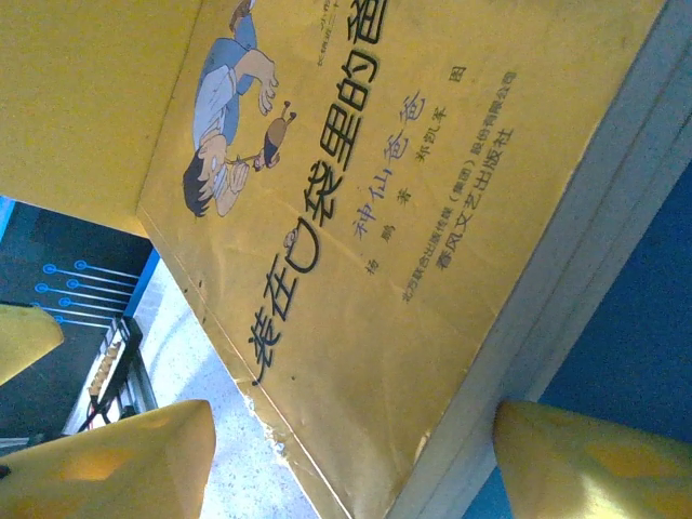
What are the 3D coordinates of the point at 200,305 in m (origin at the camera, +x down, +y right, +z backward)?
(0.015, -0.053, -0.153)

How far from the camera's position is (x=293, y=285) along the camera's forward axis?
11.4cm

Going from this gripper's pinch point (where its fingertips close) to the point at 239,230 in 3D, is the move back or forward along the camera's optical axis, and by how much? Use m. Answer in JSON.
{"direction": "forward", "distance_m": 0.049}

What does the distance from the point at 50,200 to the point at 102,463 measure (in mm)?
184

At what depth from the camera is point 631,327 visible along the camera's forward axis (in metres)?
0.09

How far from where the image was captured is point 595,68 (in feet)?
0.21

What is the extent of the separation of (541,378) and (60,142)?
0.738ft

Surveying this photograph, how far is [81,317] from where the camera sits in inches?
28.89

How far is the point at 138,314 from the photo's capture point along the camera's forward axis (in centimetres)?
69.1

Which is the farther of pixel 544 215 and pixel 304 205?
pixel 304 205

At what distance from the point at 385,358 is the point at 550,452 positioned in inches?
1.32

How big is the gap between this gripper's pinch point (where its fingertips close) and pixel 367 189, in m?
0.05

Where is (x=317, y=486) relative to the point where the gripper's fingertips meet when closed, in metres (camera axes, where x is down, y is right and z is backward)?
(0.016, -0.008, -0.004)

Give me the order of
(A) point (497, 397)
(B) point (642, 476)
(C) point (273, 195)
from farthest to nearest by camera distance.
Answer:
(C) point (273, 195) → (A) point (497, 397) → (B) point (642, 476)

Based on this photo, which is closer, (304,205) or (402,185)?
(402,185)

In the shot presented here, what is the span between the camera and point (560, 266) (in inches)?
3.00

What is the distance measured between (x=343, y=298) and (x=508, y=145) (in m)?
0.05

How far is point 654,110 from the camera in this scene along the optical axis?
71mm

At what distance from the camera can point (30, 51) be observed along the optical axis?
0.590 ft

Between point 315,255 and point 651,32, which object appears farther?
point 315,255

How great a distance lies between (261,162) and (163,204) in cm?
8.6

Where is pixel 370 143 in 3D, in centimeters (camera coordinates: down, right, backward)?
(-2.9, 0.5, -10.0)

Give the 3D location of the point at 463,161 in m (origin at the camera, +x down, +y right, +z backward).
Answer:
(-0.019, 0.022, -0.080)

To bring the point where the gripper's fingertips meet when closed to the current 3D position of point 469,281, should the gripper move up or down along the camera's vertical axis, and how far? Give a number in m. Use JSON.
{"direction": "up", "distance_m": 0.031}

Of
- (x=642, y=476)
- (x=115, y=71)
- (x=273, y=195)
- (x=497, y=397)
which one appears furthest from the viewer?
(x=115, y=71)

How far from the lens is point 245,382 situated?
121 mm

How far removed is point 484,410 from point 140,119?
212mm
